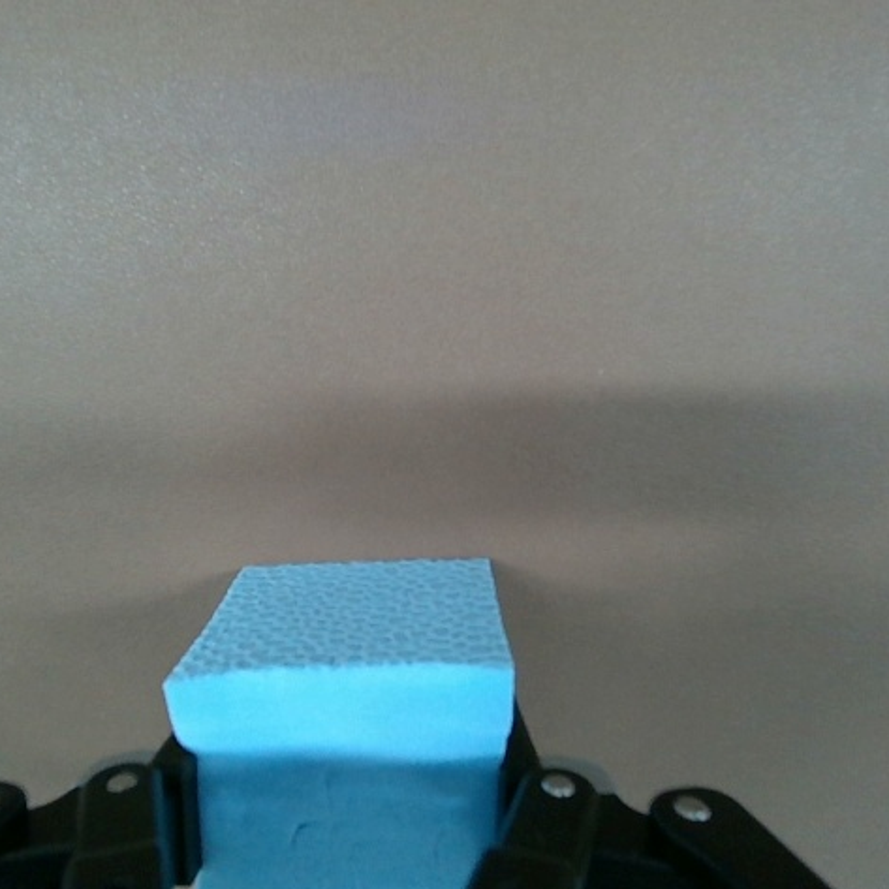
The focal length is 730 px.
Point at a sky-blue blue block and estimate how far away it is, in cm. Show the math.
Position in the image: (339, 703)
Edges: (178, 736), (509, 729)
Size in the image = √((509 − 178)² + (736 − 729)²) = 331 px
True size ≈ 5.4 cm
Depth = focal length × true size ÷ size in the image = 730 × 5.4 ÷ 331 = 11.9 cm
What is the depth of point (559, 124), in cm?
15.7
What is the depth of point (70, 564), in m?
0.172
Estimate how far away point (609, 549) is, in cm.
17.4
